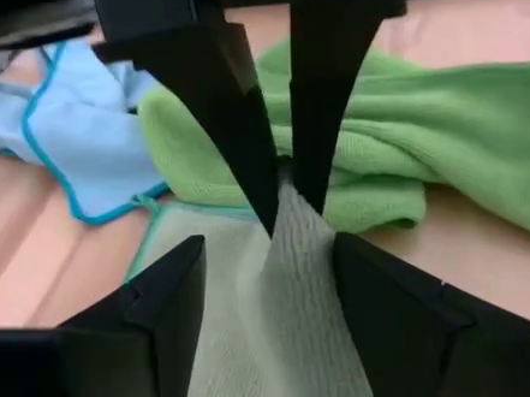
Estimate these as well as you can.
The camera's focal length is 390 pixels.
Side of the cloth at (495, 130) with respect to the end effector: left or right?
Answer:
right
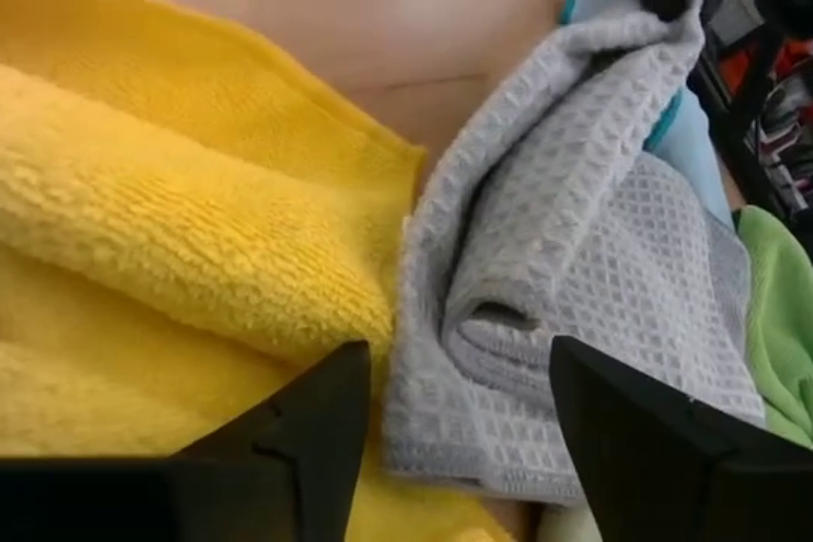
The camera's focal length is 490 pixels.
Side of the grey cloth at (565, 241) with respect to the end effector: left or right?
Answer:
right
